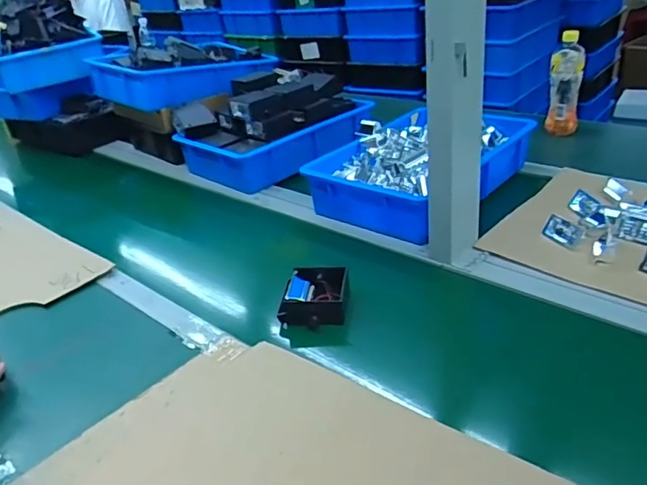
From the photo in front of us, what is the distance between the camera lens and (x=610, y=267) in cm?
78.4

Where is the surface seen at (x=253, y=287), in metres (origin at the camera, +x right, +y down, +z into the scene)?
(-0.180, 0.116, 1.397)

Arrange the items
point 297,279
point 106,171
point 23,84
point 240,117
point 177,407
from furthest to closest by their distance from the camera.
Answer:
point 106,171 > point 23,84 > point 240,117 > point 297,279 > point 177,407

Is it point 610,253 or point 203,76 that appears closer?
point 610,253

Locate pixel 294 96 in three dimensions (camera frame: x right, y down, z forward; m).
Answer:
(-0.063, -0.316, 1.177)

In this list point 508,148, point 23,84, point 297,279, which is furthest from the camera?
point 23,84

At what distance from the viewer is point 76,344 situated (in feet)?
2.697

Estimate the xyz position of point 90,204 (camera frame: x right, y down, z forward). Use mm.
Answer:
(-691, -113, 1614)

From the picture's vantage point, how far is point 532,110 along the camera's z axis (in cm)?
164.1

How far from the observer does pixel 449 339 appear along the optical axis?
3.473 feet

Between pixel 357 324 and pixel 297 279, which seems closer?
pixel 297 279

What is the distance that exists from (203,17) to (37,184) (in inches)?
34.16

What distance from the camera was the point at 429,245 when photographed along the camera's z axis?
33.05 inches

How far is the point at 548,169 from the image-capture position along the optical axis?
1087mm

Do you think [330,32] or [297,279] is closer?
[297,279]

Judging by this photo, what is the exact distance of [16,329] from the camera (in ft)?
2.645

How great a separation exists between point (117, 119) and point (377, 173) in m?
0.793

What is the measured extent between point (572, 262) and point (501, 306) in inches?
7.76

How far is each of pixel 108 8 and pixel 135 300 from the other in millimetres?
2171

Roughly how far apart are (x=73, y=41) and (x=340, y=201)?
87.2 cm

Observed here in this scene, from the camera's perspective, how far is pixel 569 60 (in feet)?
3.836

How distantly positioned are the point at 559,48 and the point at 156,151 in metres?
0.948

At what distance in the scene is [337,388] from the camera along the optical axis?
658 millimetres
